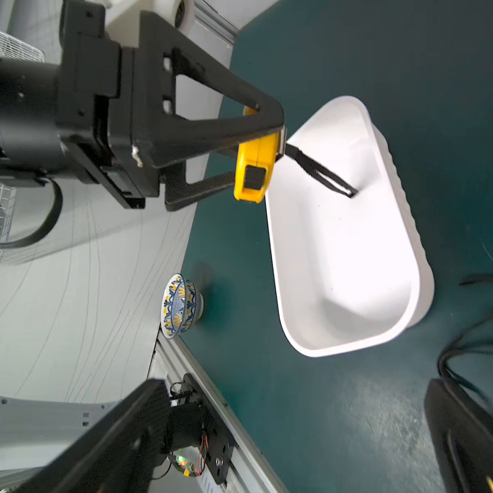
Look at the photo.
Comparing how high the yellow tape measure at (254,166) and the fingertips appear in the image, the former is higher.
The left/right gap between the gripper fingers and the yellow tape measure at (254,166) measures 1.0 inches to the left.
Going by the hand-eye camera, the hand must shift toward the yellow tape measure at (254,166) up.
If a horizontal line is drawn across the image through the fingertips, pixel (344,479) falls below it.
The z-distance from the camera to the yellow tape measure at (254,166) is 6.7 inches.
